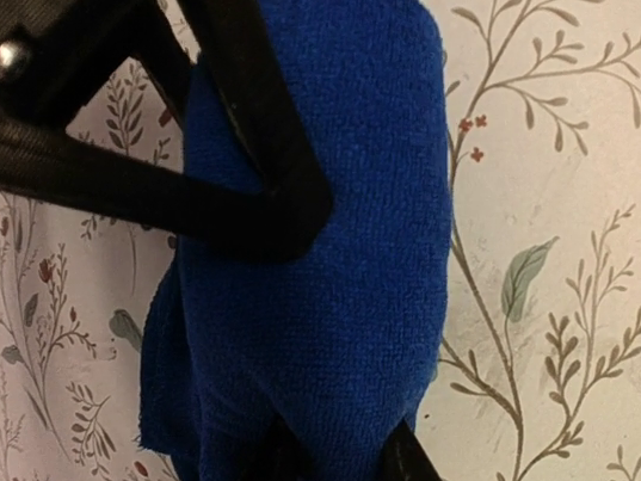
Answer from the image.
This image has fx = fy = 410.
**Question:** Estimate the distance that separates the spot at 340,298 and the spot at 68,69. Measure in centimetres. Just the number.
**Answer:** 6.4

**Question:** For this image, determine the depth of the spot at 456,382. Measure in centimetres. Just the number.
**Answer:** 11.1

**Question:** Measure the straight-line distance from the spot at 190,202 to the spot at 227,91. Measure in centimetres. Just the number.
**Answer:** 2.0

**Question:** Compute the depth of the spot at 340,298 in camera coordinates. Measure in centimetres. Just the number.
**Answer:** 7.6

**Question:** how far away is the spot at 456,382 from the spot at 222,310
Measure in centimetres. Just the number.
**Answer:** 7.2

